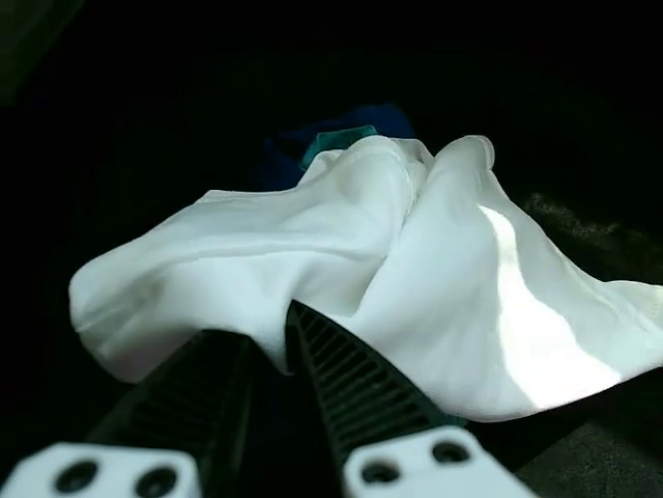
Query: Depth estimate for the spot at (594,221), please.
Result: 33.4 cm
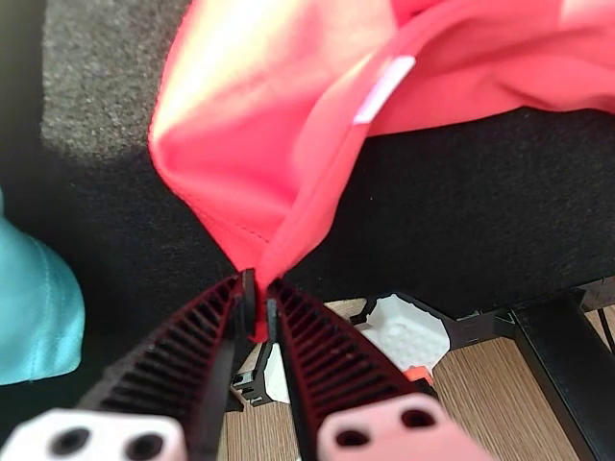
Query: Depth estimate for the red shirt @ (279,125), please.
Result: 13.8 cm
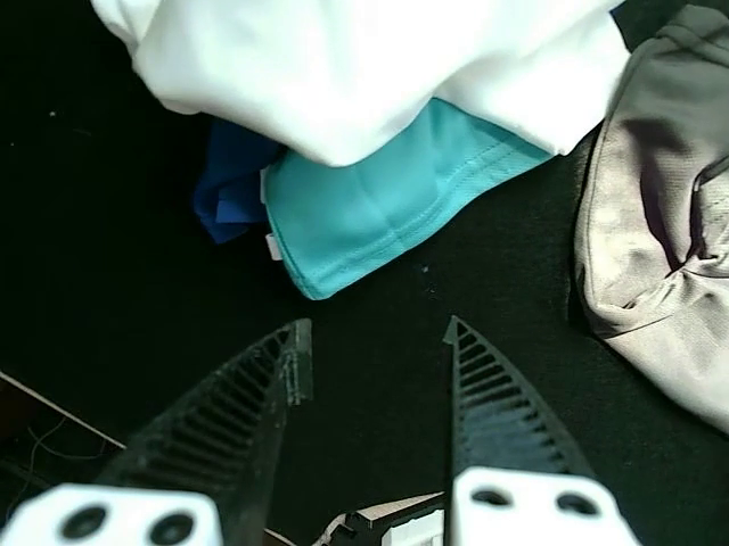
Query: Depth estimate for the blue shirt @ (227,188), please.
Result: 24.2 cm
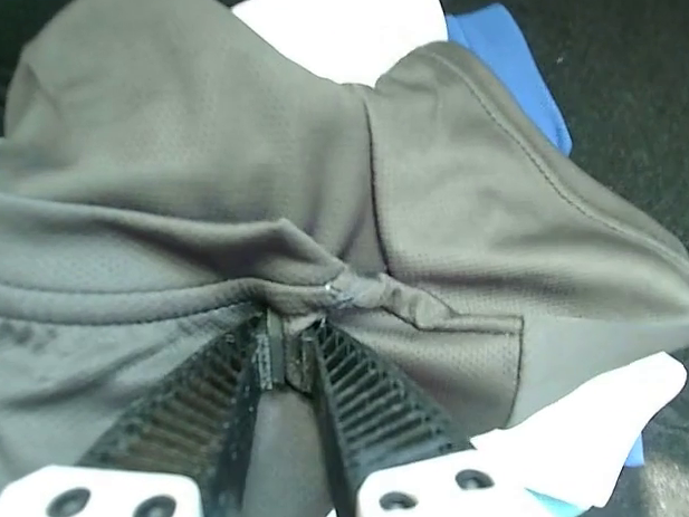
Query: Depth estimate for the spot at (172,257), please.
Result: 14.9 cm
